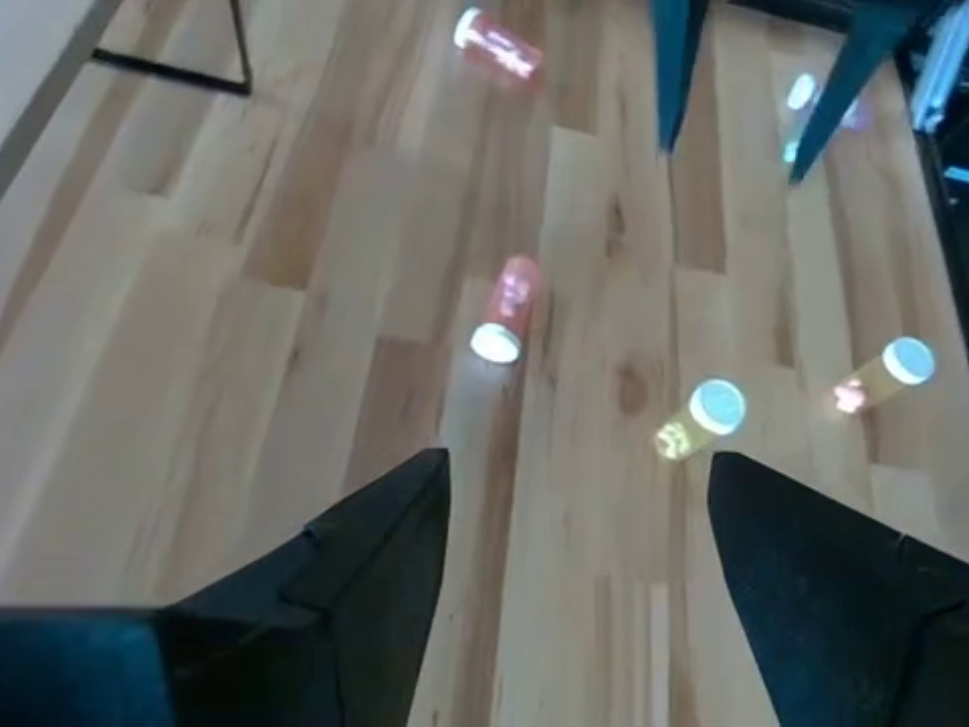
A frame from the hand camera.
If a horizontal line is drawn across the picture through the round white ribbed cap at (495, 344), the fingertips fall below it.
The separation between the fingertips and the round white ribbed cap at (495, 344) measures 262 millimeters.
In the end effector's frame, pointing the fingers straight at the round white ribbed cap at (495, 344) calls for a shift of 32 millimeters left and 57 millimeters down.
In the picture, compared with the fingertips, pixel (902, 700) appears lower.
